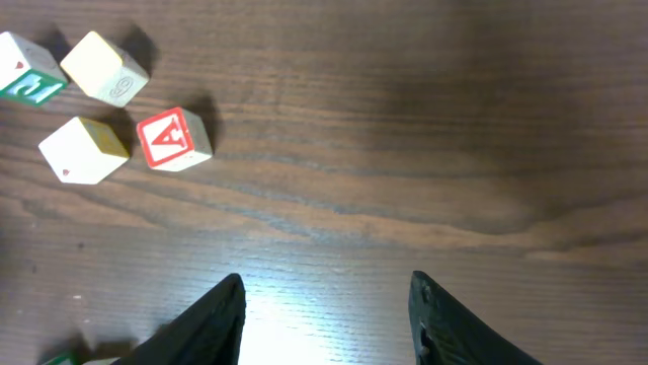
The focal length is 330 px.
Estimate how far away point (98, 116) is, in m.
0.232
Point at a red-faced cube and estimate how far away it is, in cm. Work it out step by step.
Pixel: (172, 133)
Edge pixels: (144, 151), (204, 129)
Apparent size = √((204 - 144)² + (151 - 129)²) = 64 px
Physical size ≈ 3.9 cm
Distance = focal length · physical size / apparent size = 330 · 3.9 / 64 = 20.1 cm
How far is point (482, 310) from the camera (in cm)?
20.9
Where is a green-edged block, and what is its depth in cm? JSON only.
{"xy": [36, 86], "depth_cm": 21.9}
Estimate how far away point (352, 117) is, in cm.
22.0
